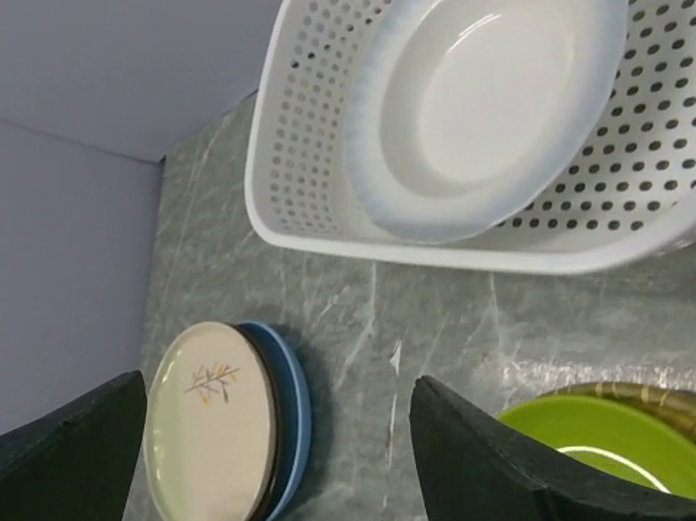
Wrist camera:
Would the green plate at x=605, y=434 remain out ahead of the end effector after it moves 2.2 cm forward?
Yes.

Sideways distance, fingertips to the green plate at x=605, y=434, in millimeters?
Right: 150 mm.

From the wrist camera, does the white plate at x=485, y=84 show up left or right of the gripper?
Right.

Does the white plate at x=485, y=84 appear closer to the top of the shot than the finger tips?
Yes.

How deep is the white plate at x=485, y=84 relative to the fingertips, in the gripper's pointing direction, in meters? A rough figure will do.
0.29 m.

